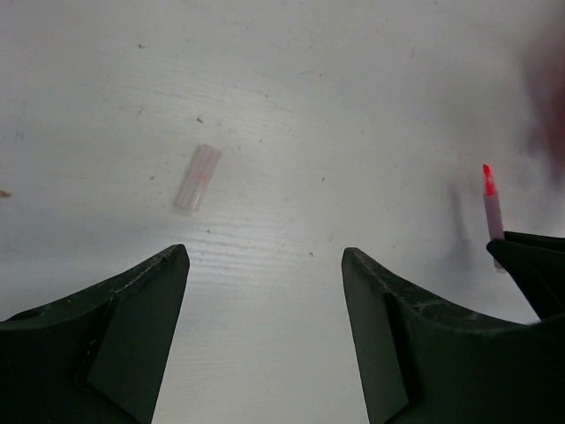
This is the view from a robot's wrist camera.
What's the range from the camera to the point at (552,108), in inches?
14 inches.

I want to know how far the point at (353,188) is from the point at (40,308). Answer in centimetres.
22 centimetres.

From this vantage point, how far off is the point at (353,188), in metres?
0.26 metres.

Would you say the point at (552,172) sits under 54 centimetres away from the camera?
Yes.

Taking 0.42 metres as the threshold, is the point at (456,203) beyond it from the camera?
No.

